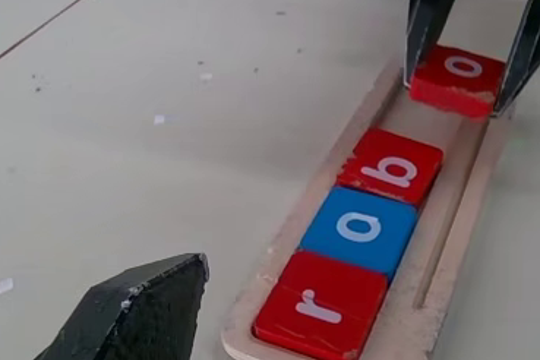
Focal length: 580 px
**Question:** Do you know how wide the blue block near (363, 230) is?
**Answer:** 0.031 meters.

**Question:** Depth of the blue block near (363, 230) from the viewer?
**Answer:** 0.188 meters.

